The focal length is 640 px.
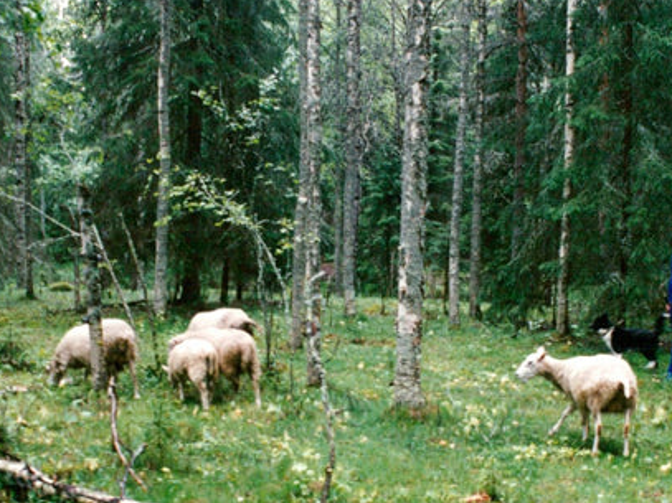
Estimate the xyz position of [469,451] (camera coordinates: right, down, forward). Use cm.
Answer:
(192, 286, 889)

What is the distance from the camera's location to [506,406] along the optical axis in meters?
11.3

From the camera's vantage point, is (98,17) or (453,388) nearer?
(453,388)

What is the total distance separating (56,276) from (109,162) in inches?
727

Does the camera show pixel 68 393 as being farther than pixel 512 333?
No

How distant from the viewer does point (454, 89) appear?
3062 cm

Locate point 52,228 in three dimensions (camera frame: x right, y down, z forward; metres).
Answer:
(-13.63, -1.03, 31.58)

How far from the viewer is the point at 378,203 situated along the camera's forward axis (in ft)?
115

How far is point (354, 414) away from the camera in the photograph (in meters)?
10.5

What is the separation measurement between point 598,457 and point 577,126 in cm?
1082

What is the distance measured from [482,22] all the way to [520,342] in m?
10.5

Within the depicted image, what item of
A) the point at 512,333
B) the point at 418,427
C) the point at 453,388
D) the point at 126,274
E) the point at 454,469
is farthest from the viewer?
the point at 126,274

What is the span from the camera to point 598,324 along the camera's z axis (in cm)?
1622

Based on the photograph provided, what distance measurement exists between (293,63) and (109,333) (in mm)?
15965

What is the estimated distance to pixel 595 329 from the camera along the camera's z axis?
16503mm

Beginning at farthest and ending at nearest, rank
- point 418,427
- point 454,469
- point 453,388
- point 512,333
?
point 512,333 → point 453,388 → point 418,427 → point 454,469

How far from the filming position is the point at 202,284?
26.7 metres

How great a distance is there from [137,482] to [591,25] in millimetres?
16918

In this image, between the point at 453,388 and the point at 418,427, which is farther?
the point at 453,388

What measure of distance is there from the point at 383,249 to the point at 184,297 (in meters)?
14.7

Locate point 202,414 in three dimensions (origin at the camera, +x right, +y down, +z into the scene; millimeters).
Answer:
(-2157, 2668, 10318)

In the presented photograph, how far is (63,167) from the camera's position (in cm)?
2284

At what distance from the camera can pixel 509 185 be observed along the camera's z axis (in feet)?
79.8
